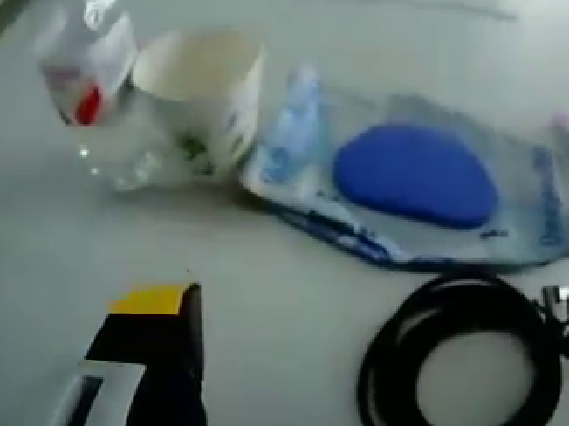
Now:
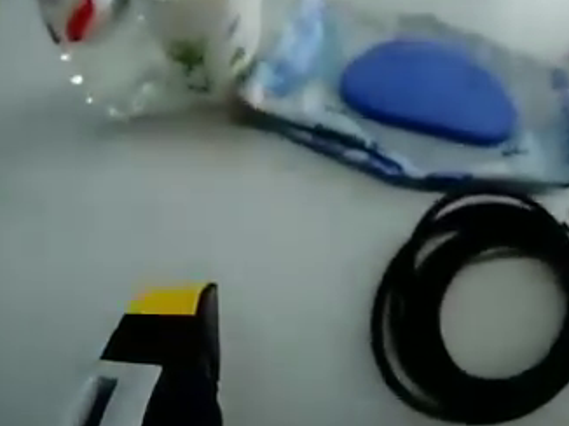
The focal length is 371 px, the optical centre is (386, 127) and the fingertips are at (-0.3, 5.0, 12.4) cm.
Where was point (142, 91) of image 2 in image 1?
[145, 160]
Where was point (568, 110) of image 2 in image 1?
[546, 190]
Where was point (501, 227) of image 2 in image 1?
[477, 306]
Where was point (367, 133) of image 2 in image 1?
[356, 219]
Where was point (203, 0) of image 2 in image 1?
[204, 101]
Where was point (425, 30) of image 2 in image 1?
[414, 111]
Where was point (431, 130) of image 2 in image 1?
[417, 215]
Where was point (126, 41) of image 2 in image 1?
[131, 124]
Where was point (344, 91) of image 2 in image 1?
[337, 177]
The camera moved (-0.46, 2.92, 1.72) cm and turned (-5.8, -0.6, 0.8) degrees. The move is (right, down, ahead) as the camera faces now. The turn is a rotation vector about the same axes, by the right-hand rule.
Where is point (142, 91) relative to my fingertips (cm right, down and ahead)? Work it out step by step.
Match in image 1: (145, 160)
Lens distortion: too large to triangulate
Depth ≈ 19.3 cm
Right of the camera ≈ -15.2 cm
Down from the camera ≈ -2.2 cm
From the fingertips = (right, down, depth) - fingertips = (-15.2, -2.2, 19.3) - (-0.3, 5.0, 12.4) = (-14.9, -7.2, 6.9) cm
Is that point where the fingertips would close? no
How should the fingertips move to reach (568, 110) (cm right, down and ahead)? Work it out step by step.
Match in image 1: (546, 190)
Lens distortion: too large to triangulate
Depth ≈ 22.3 cm
Right of the camera ≈ 11.9 cm
Down from the camera ≈ -1.1 cm
From the fingertips = (right, down, depth) - fingertips = (11.9, -1.1, 22.3) - (-0.3, 5.0, 12.4) = (12.2, -6.1, 9.9) cm
Is that point where the fingertips would close? no
